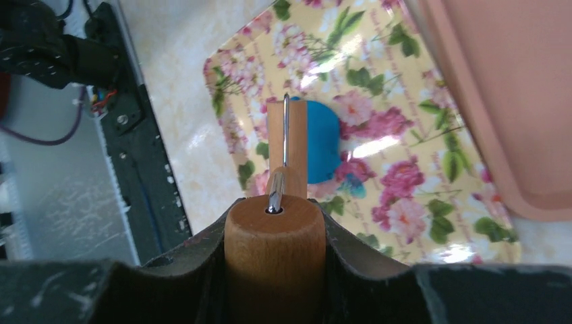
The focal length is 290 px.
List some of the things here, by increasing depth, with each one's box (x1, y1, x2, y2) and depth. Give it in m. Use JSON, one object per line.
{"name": "pink plastic tray", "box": [420, 0, 572, 221], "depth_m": 0.210}
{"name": "floral tray", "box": [204, 0, 520, 264], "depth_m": 0.247}
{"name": "blue round object", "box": [307, 101, 341, 184], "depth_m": 0.279}

